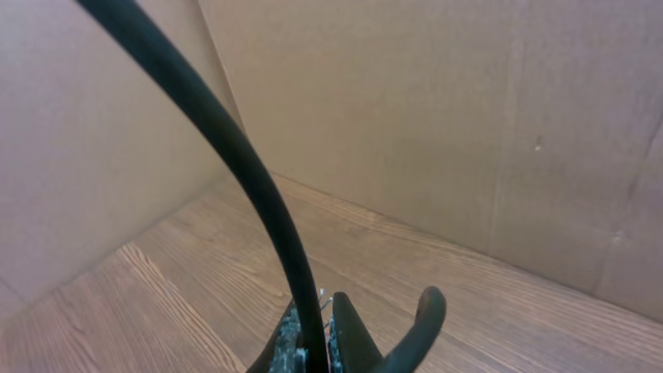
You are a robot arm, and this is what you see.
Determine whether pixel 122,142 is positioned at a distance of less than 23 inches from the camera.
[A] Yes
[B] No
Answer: [B] No
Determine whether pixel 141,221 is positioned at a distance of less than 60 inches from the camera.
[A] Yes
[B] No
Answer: [A] Yes
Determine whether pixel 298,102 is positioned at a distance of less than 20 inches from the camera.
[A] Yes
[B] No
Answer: [B] No
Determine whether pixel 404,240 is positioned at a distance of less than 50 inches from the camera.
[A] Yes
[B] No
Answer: [A] Yes
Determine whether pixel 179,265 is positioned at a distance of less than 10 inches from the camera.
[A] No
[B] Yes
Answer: [A] No
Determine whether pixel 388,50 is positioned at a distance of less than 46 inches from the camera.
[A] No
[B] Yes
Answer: [B] Yes
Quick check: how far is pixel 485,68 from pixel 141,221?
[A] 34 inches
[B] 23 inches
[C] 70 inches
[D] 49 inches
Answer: [A] 34 inches
